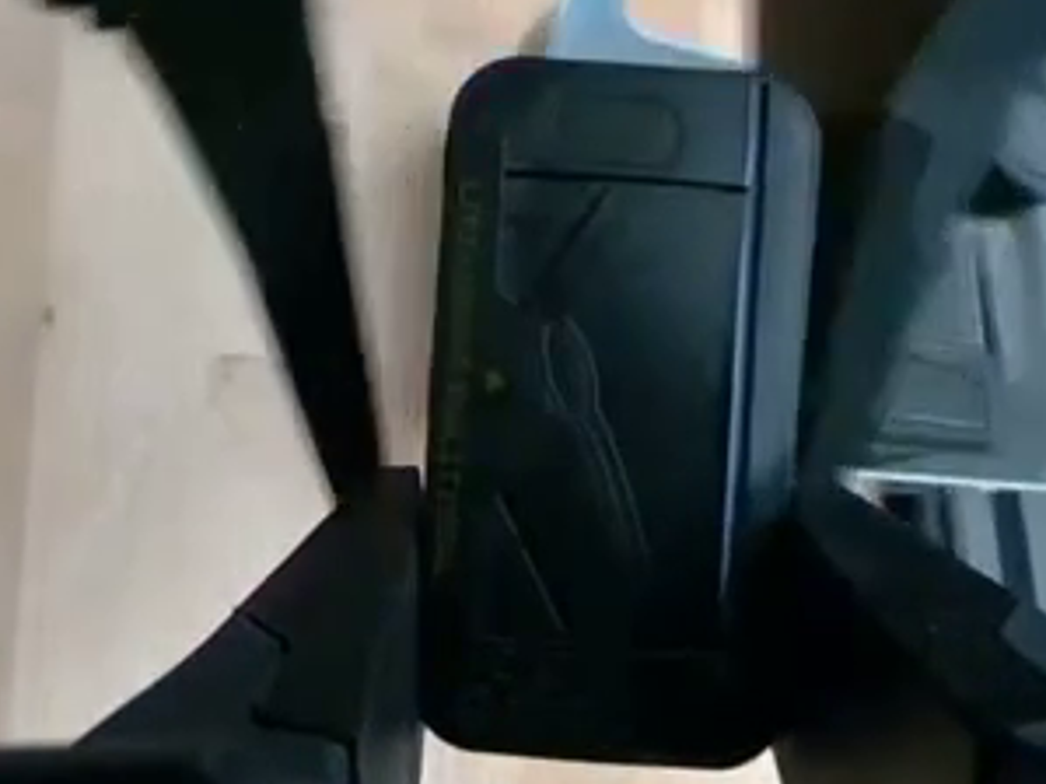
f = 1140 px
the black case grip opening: 1 inch
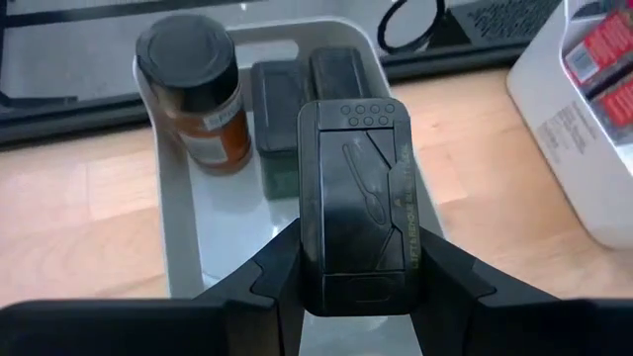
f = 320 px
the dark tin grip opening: 1 inch
